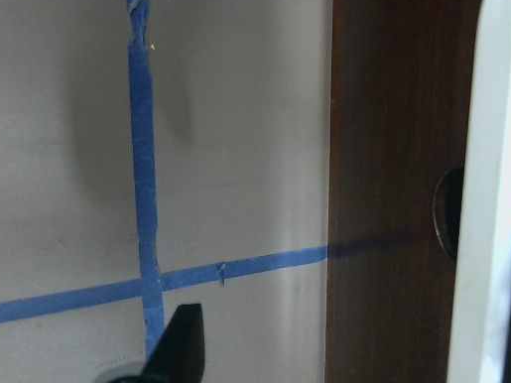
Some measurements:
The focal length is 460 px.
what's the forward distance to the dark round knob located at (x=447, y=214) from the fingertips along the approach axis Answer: The dark round knob located at (x=447, y=214) is 1.8cm ahead.
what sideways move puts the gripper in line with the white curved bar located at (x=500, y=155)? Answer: 3.6cm right, more or less.
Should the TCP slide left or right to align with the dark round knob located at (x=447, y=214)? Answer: Right!
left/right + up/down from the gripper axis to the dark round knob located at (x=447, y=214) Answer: Aligning the claw with the dark round knob located at (x=447, y=214) in the gripper frame takes 4.2cm right and 3.0cm up.
